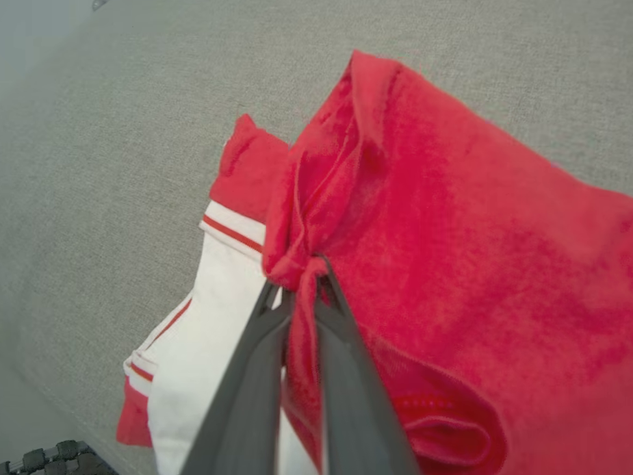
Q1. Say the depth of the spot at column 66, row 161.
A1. 26.5 cm.

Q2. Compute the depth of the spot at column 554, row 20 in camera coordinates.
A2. 23.5 cm.

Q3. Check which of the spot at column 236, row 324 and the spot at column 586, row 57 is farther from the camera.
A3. The spot at column 586, row 57.

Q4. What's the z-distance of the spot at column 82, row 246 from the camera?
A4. 22.2 cm.

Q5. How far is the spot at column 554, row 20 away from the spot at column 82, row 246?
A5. 36.2 cm.

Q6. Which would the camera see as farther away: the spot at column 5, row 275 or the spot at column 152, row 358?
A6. The spot at column 5, row 275.

